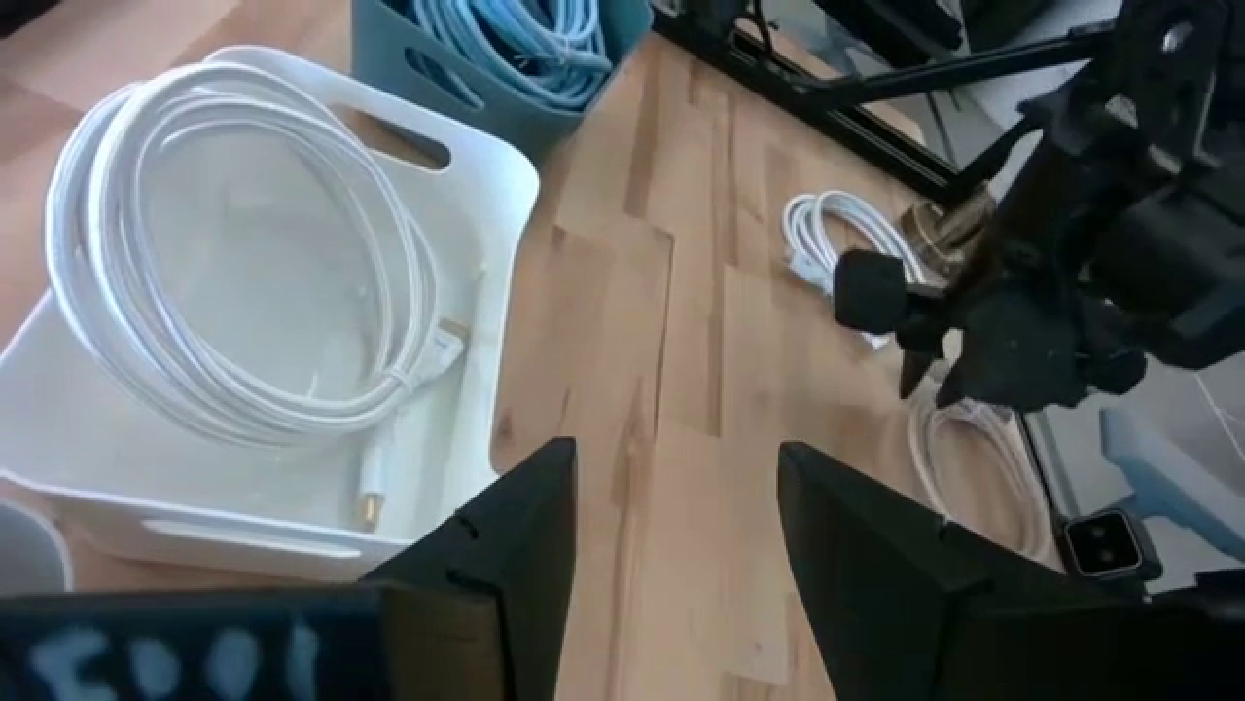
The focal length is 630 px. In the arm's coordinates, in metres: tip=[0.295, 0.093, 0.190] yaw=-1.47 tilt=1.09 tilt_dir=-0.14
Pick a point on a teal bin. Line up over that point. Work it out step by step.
Teal bin: pixel (395, 49)
Spot straight below the gripper: (452, 685)
Offset right in the image ≈ -0.098 m
Offset up in the image ≈ 0.278 m
Image right, in the arm's axes = (cos(yaw), sin(yaw)) = (cos(-1.47), sin(-1.47)) = (0.101, -0.995)
Image up, in the arm's axes = (-sin(yaw), cos(yaw)) = (0.995, 0.101)
Move = offset right * image right + offset up * image up = -0.098 * (0.101, -0.995) + 0.278 * (0.995, 0.101) = (0.267, 0.126) m
New position = tip + move = (0.295, 0.093) + (0.267, 0.126) = (0.562, 0.219) m
Distance to move = sqrt(0.267^2 + 0.126^2) = 0.295 m
Lined up before the move (within 0.02 m)? 0.295 >= 0.02, so no
